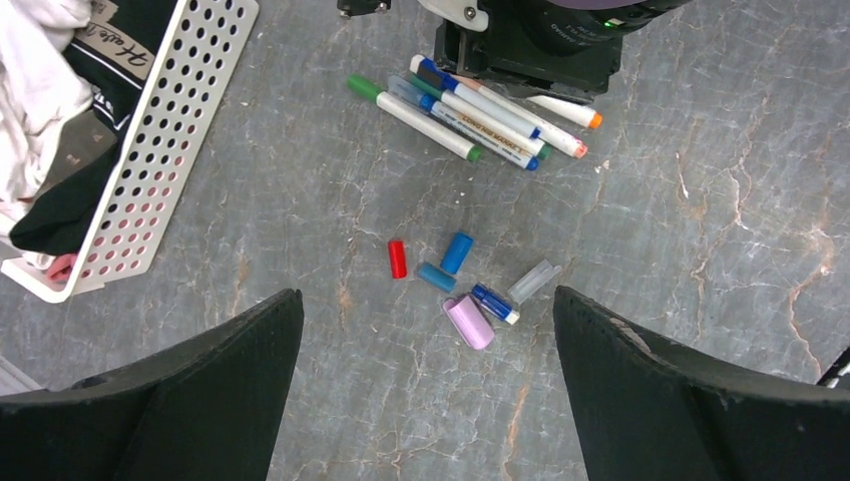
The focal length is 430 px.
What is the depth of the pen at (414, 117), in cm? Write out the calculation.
Actual size ≈ 12.3 cm
Endpoints: (348, 77), (478, 157)
Apparent size = √((478 − 348)² + (157 − 77)²) = 153 px
Depth = focal length × actual size ÷ apparent size = 430 × 12.3 ÷ 153 = 34.6 cm
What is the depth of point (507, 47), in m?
0.199
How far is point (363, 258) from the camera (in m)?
0.366
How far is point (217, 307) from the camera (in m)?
0.398
